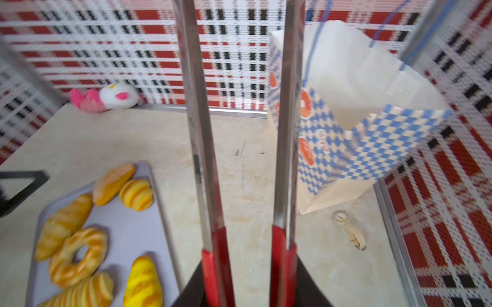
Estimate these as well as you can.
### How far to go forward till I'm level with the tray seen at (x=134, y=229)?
Depth-wise, along the approach, the tray seen at (x=134, y=229) lies in front of the fingers by 22.8 cm.

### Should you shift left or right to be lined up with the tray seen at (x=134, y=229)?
For alignment with the tray seen at (x=134, y=229), the direction of travel is left.

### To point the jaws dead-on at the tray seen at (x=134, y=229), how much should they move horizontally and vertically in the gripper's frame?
To center the tray seen at (x=134, y=229) on the tool axis, the gripper moves 27.2 cm to the left and 25.7 cm down.

